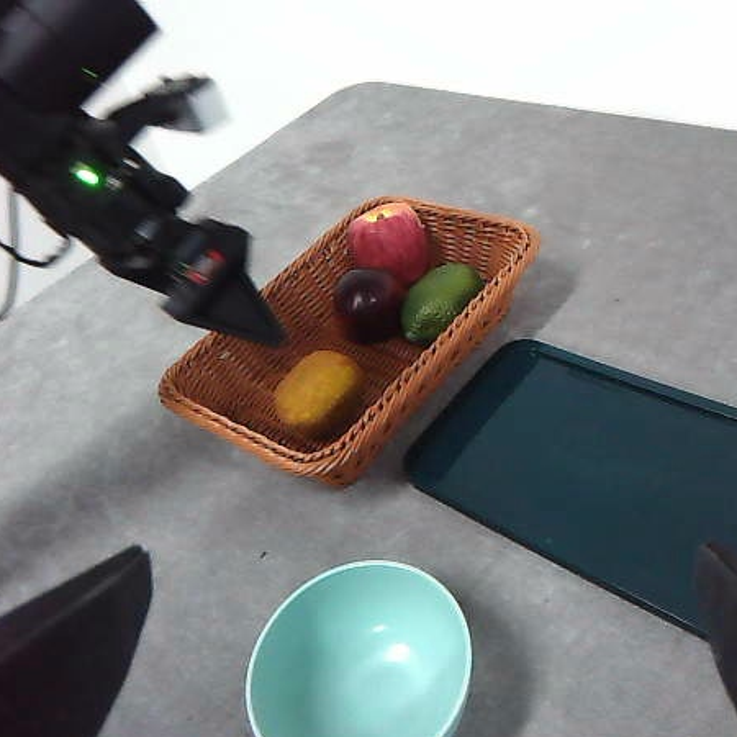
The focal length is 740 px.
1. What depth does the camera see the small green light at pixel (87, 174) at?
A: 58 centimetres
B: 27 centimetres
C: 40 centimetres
C
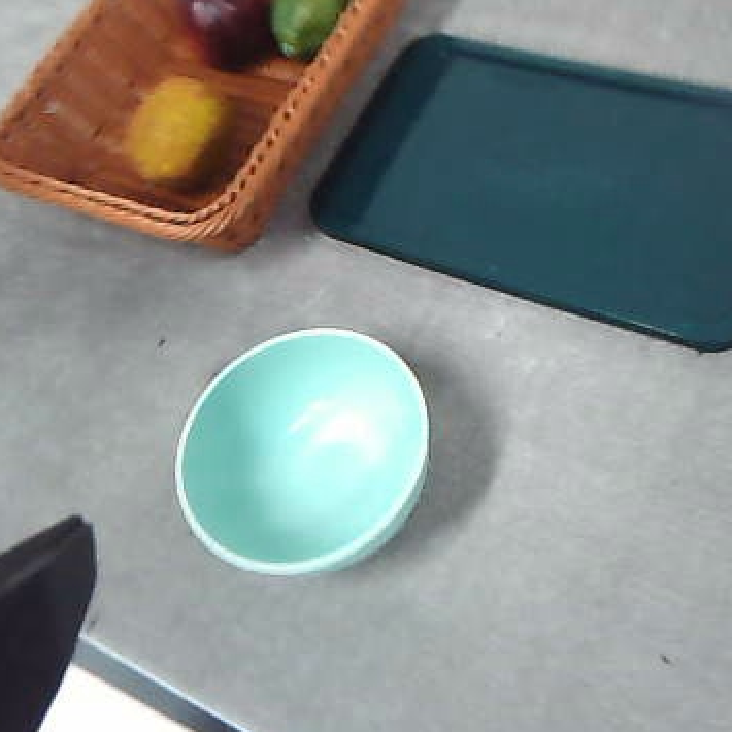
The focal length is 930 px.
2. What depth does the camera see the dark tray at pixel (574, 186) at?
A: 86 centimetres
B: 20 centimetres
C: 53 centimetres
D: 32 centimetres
C
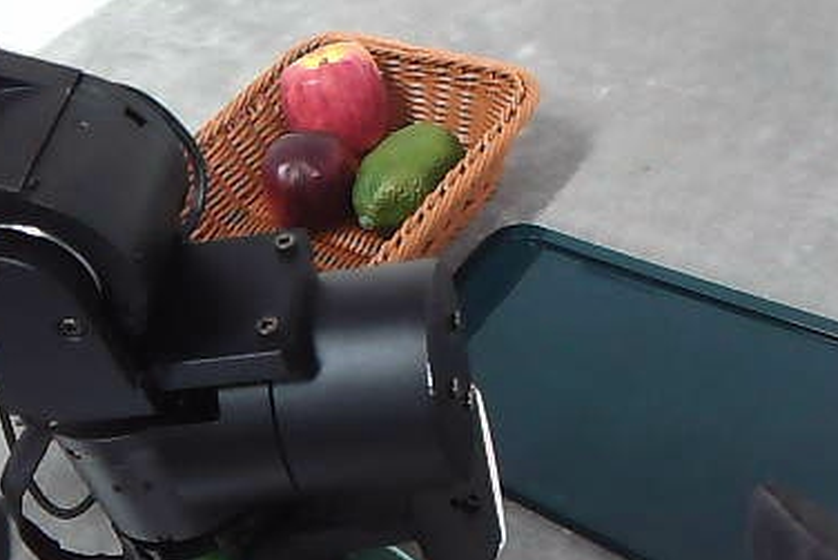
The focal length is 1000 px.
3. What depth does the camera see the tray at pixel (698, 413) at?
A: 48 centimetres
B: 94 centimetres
A
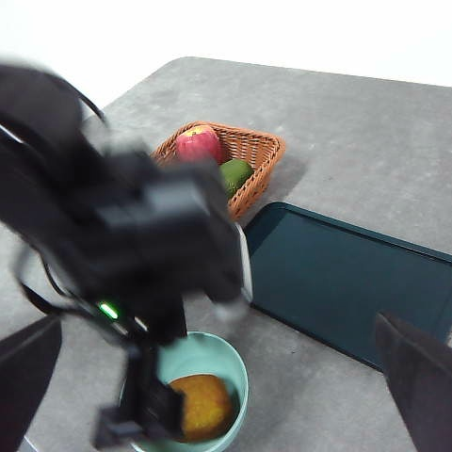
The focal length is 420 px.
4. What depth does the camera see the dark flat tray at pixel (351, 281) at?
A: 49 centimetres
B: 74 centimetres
A
